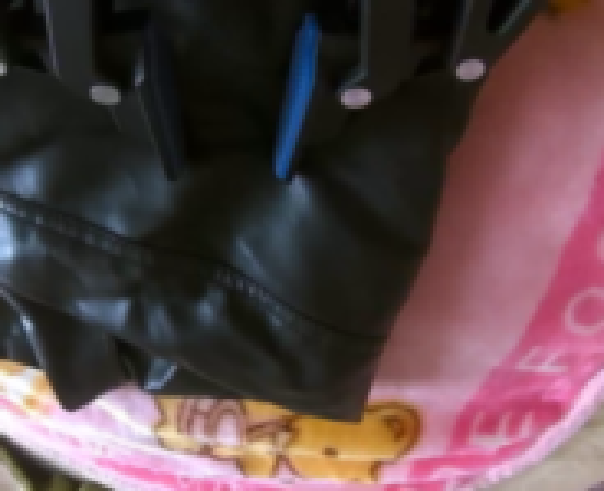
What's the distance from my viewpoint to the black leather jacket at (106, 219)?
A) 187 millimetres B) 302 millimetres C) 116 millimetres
C
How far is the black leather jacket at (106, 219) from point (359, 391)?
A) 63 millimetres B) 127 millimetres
B
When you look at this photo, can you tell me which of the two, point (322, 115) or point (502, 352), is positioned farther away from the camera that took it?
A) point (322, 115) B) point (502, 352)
B
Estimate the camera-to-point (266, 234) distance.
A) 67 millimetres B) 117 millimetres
B
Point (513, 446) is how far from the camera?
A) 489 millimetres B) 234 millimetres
B
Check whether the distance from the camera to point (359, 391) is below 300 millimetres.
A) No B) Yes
B
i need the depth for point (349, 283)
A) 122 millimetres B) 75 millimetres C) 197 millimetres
A
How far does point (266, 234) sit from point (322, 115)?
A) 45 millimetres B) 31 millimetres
A
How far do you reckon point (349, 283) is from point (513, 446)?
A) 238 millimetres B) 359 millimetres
A
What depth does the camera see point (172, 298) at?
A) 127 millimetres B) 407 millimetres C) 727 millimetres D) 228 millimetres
A
